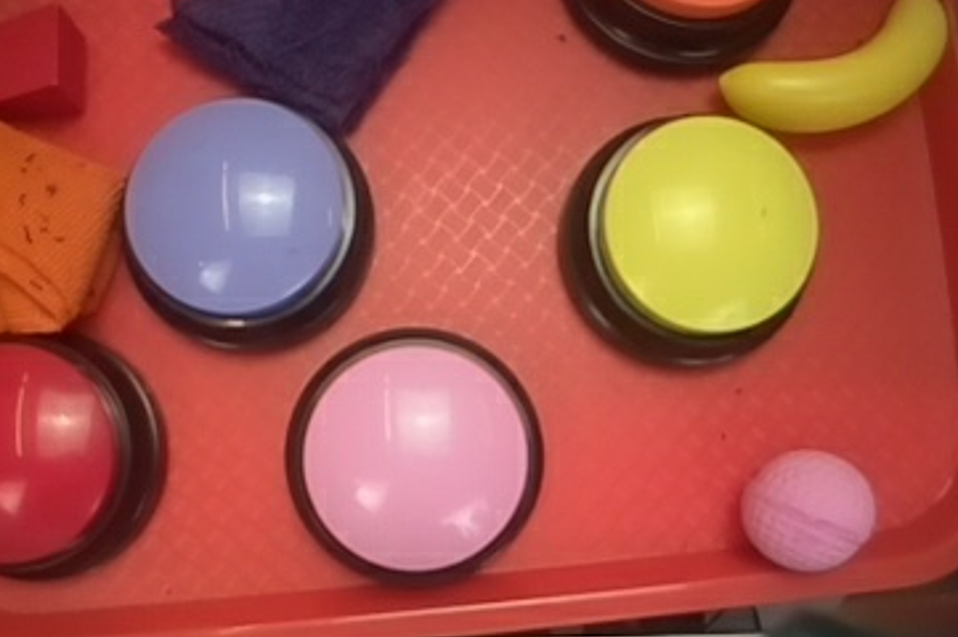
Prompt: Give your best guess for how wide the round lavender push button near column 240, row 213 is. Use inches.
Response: ~3 in.

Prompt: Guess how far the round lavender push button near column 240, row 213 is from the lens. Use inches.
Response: ~11 in.

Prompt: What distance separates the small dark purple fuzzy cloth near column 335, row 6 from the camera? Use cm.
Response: ~30 cm.

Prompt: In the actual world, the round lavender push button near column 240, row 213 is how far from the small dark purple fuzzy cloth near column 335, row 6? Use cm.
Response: ~9 cm.

